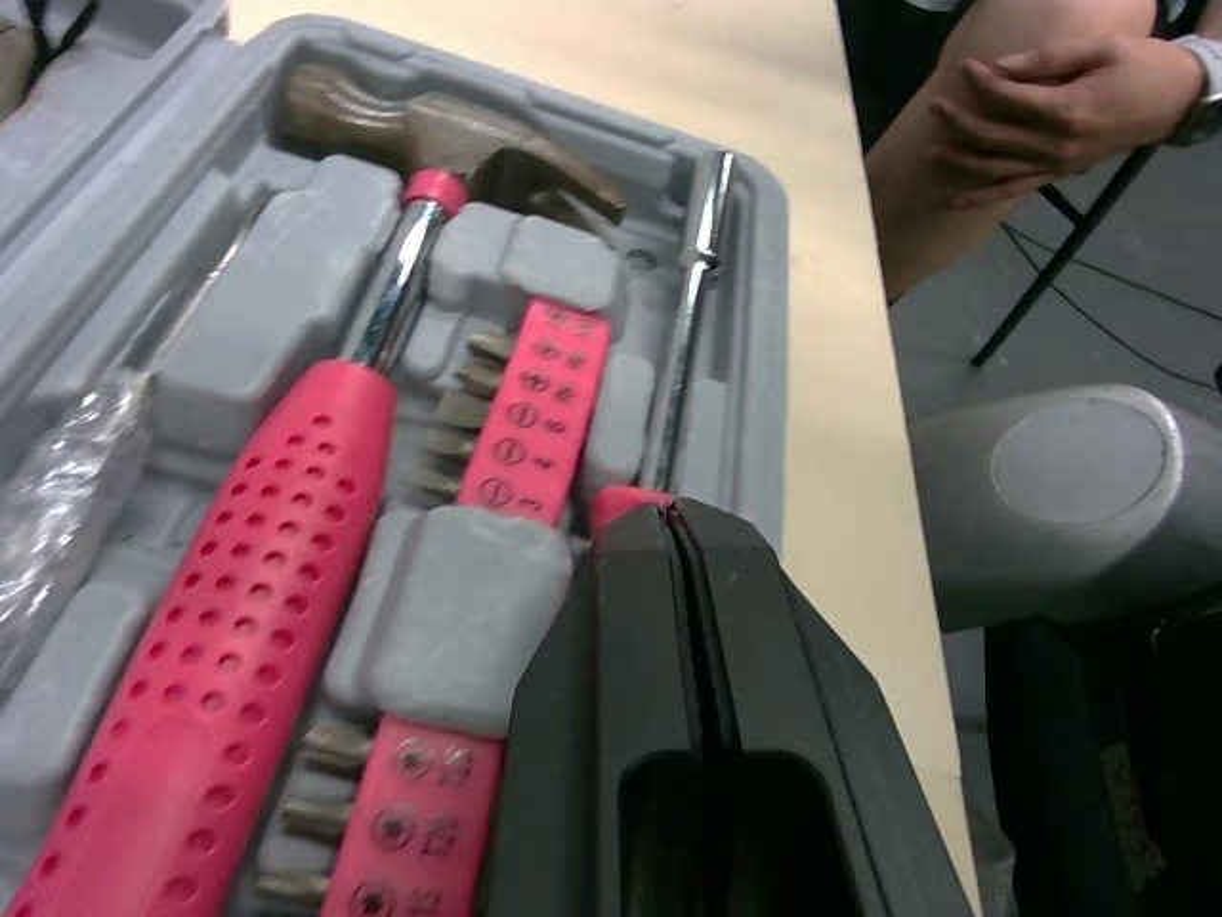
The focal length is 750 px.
From where the picture was taken, the pink-handled hammer is about 9.3 centimeters away.
The pink bit holder is roughly 1.6 centimeters across.
The distance from the camera to the pink bit holder is 12.1 centimeters.
A straight line from the screwdriver to the pink-handled hammer would be 9.8 centimeters long.
